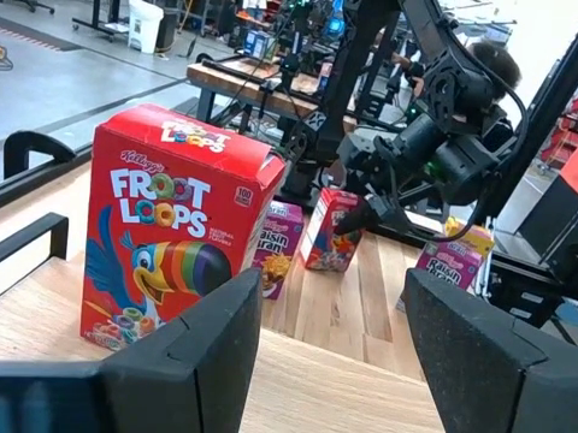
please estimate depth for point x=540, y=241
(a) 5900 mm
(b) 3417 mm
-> (b) 3417 mm
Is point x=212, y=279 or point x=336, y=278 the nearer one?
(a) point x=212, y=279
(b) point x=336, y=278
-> (a) point x=212, y=279
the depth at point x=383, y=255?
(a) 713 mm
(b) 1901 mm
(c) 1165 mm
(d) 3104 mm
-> (a) 713 mm
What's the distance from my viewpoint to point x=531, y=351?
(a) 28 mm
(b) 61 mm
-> (b) 61 mm
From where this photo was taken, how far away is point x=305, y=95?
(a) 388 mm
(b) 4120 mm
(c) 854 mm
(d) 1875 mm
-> (d) 1875 mm
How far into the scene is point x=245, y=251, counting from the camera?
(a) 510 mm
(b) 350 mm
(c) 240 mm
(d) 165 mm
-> (d) 165 mm
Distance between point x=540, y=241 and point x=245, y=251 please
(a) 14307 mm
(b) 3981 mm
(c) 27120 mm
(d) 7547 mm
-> (b) 3981 mm
